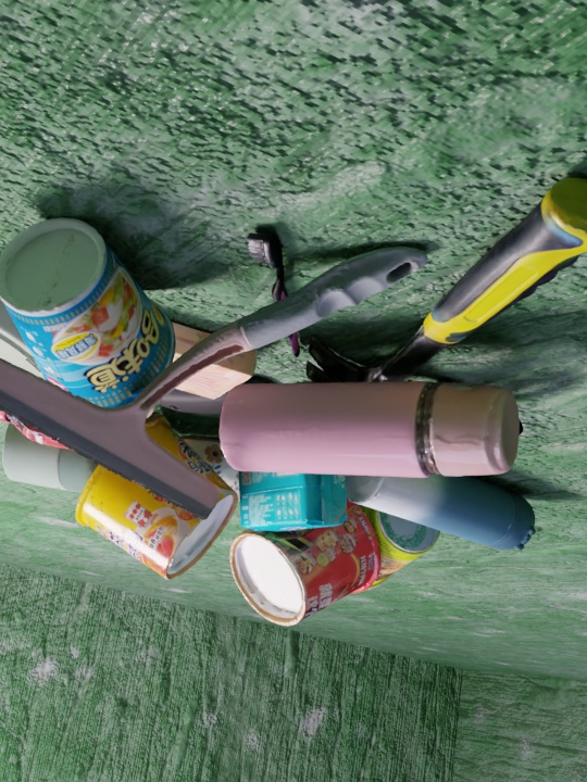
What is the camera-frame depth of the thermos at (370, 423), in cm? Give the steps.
Edge pixels: (220, 429), (520, 429)
Physical size across the view ~ 20.9 cm
Apparent size = 520 - 220 = 300 px
Focal length ~ 1000 px
Depth = focal length * physical size / apparent size = 1000 * 20.9 / 300 = 69.7 cm
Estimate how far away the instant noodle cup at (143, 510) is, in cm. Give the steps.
Edge pixels: (210, 441), (135, 559)
Physical size across the view ~ 13.8 cm
Apparent size = sqrt((210 - 135)**2 + (559 - 441)**2) = 140 px
Depth = focal length * physical size / apparent size = 1000 * 13.8 / 140 = 98.6 cm
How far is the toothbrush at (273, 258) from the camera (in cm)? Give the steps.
Edge pixels: (250, 233), (299, 354)
Physical size across the view ~ 8.6 cm
Apparent size = sqrt((299 - 250)**2 + (354 - 233)**2) = 131 px
Depth = focal length * physical size / apparent size = 1000 * 8.6 / 131 = 65.6 cm
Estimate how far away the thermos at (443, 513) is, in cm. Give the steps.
Edge pixels: (350, 476), (533, 533)
Physical size across the view ~ 19.0 cm
Apparent size = sqrt((533 - 350)**2 + (533 - 476)**2) = 192 px
Depth = focal length * physical size / apparent size = 1000 * 19.0 / 192 = 99.0 cm
